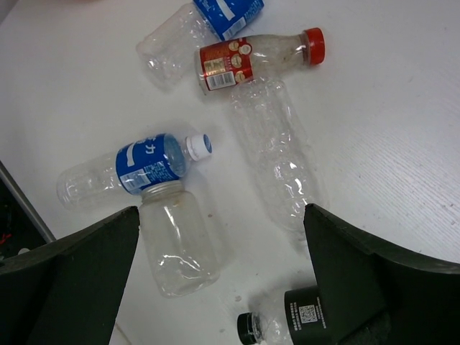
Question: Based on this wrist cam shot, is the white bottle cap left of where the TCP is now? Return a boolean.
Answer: True

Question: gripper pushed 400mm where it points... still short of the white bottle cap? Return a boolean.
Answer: False

